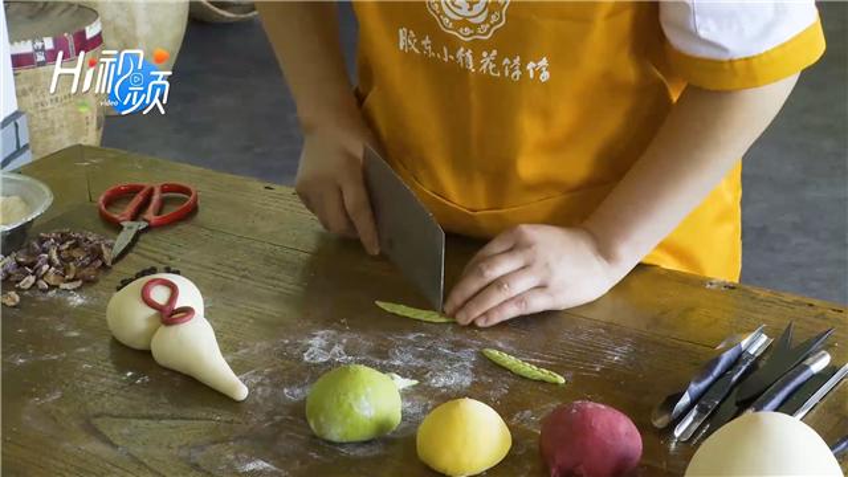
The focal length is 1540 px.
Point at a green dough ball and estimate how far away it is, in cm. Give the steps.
Pixel: (353, 404)
Endpoints: (306, 410), (399, 399)
Apparent size = √((399 − 306)² + (410 − 399)²) = 94 px
Real size ≈ 7.5 cm
Depth = focal length × real size ÷ apparent size = 1540 × 7.5 ÷ 94 = 122.9 cm
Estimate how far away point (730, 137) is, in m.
1.42
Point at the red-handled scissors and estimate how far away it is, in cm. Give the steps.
Pixel: (147, 215)
Endpoints: (105, 219), (196, 191)
Apparent size = √((196 − 105)² + (219 − 191)²) = 95 px
Real size ≈ 10.0 cm
Depth = focal length × real size ÷ apparent size = 1540 × 10.0 ÷ 95 = 162.1 cm
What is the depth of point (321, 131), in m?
1.64
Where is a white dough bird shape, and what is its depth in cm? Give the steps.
Pixel: (172, 330)
Endpoints: (123, 288), (247, 396)
Apparent size = √((247 − 123)² + (396 − 288)²) = 164 px
Real size ≈ 14.4 cm
Depth = focal length × real size ÷ apparent size = 1540 × 14.4 ÷ 164 = 135.2 cm
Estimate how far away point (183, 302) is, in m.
1.38
